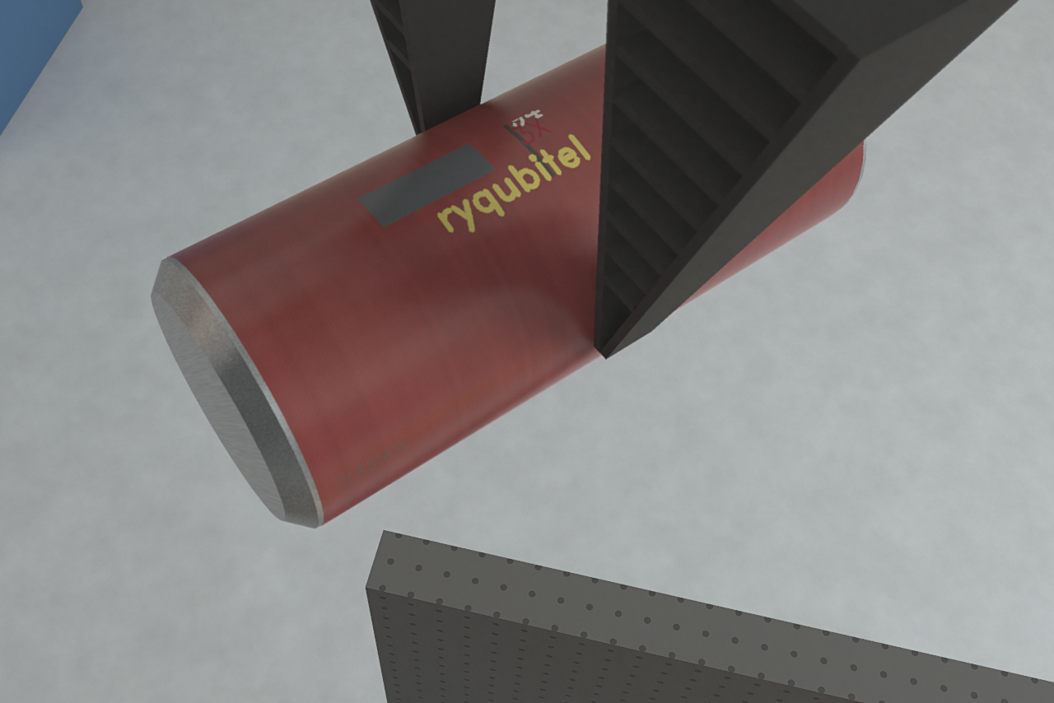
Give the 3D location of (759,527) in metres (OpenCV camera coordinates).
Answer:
(0.328, 0.248, 1.639)

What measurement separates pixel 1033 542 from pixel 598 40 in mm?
1153

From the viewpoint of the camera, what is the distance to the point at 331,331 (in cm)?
18.1

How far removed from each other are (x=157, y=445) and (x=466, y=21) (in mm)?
1558

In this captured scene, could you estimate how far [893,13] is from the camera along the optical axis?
0.354ft

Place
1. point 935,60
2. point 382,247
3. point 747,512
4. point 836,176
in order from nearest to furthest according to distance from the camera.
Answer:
point 935,60
point 382,247
point 836,176
point 747,512

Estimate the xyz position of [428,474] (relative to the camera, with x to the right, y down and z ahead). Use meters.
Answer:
(-0.141, 0.176, 1.660)

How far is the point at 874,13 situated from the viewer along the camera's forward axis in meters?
0.108

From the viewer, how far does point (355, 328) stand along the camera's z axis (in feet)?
0.598

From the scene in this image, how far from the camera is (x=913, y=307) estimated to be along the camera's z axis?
1861 millimetres

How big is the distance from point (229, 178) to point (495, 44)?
21.91 inches

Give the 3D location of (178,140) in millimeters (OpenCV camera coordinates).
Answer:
(-595, -360, 1981)

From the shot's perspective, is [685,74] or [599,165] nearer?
[685,74]

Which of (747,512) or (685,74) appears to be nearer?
(685,74)

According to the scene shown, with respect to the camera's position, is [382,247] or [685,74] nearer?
[685,74]

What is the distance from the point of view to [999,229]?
1.958 meters

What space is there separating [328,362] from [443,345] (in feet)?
0.063

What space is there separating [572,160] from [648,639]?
202 mm

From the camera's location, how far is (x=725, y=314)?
72.27 inches

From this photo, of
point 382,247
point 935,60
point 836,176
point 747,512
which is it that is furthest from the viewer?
point 747,512

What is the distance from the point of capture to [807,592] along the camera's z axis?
1590 mm

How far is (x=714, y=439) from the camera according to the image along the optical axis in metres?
1.712
